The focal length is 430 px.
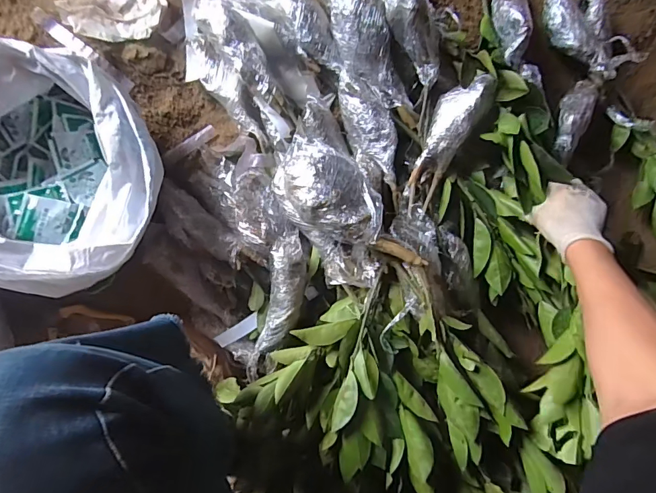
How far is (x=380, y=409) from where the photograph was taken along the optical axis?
0.57 meters

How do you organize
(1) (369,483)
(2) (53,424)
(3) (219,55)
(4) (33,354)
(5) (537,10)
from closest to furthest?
(2) (53,424) < (4) (33,354) < (1) (369,483) < (3) (219,55) < (5) (537,10)

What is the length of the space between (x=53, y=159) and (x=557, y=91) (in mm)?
782

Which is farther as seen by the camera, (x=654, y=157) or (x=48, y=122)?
(x=654, y=157)

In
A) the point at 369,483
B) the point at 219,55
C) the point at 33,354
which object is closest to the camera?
the point at 33,354

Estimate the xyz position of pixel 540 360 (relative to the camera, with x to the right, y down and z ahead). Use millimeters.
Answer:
(274, 146, 564)

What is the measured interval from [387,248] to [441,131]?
8.06 inches

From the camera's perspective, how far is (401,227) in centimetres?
59.7

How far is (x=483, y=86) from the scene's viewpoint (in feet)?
1.94

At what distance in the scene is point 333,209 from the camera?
544 millimetres

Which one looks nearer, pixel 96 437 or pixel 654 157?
pixel 96 437

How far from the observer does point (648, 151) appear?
0.71 meters

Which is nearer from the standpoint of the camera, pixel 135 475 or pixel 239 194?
pixel 135 475

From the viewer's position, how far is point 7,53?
505 millimetres

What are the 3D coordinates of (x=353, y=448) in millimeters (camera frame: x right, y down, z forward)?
(33, 257, 562)

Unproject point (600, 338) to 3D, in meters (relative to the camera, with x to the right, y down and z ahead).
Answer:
(0.263, 0.088, 0.423)

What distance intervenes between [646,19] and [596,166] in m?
0.27

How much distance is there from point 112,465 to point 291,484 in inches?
17.45

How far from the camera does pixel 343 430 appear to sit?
57.0 cm

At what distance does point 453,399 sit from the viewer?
0.56m

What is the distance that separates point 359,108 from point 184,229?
315mm

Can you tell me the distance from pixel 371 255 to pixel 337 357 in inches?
5.65

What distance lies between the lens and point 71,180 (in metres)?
0.57
